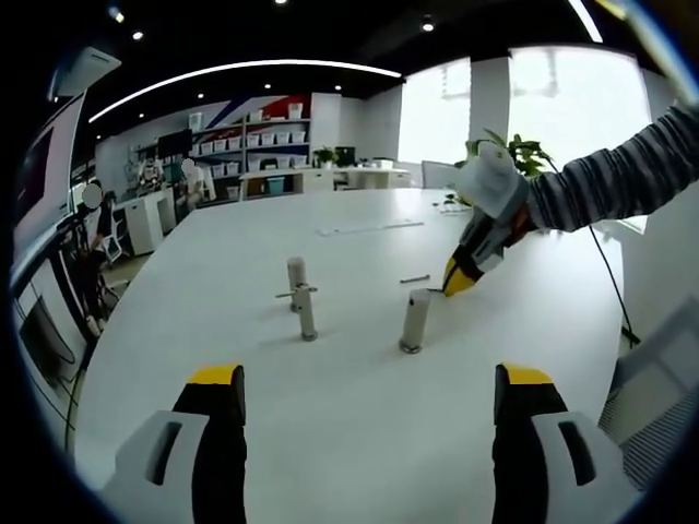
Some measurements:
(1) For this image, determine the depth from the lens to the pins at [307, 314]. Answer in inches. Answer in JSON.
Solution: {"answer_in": 8.5}
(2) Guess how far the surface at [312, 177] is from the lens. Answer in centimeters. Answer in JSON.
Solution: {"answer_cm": 274.9}
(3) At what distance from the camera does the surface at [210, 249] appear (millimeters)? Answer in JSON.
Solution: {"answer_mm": 427}
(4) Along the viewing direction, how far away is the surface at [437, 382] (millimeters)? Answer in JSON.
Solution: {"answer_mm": 183}
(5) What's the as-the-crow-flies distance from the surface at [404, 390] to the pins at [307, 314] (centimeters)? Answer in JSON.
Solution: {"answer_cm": 11.5}
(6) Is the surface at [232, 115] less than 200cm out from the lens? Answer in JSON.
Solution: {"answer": false}
